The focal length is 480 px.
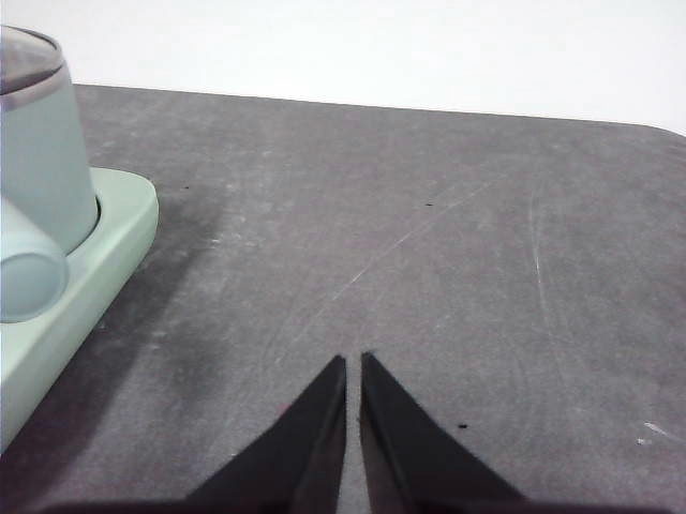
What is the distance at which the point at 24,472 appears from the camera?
8.38 inches

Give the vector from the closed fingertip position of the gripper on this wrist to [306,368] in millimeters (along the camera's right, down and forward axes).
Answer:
(-27, 35, 152)

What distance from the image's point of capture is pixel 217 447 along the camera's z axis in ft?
0.757

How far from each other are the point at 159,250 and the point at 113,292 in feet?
0.289

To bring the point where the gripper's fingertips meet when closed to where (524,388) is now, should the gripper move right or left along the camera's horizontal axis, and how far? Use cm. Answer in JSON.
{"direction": "right", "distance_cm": 9.6}

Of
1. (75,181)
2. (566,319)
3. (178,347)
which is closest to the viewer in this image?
(75,181)

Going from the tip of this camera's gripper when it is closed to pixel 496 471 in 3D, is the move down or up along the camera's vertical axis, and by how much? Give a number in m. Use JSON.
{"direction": "down", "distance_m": 0.073}

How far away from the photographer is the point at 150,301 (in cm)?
31.2

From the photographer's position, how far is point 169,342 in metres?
0.284

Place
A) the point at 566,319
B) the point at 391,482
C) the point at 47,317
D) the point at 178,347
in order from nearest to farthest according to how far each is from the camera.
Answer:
the point at 391,482
the point at 47,317
the point at 178,347
the point at 566,319

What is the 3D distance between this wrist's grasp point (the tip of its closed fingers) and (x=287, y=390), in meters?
0.149

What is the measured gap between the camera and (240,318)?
0.305 metres

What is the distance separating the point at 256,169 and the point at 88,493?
336 millimetres

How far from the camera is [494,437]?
0.245 metres

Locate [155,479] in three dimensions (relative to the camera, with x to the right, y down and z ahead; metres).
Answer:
(-0.087, 0.099, 0.216)

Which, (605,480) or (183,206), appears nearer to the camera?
(605,480)

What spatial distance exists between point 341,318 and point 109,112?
0.453 m

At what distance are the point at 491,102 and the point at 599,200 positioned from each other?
251 mm

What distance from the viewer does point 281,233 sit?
390mm

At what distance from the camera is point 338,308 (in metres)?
0.319

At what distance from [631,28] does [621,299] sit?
0.436m

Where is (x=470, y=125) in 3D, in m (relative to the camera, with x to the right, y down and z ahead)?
(0.156, -0.171, 0.637)

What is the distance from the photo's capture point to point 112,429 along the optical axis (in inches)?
9.21

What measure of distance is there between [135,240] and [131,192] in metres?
0.043

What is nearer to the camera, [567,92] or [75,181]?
[75,181]

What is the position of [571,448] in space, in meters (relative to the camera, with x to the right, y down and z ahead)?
(0.110, 0.096, 0.243)

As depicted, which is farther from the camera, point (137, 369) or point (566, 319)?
point (566, 319)
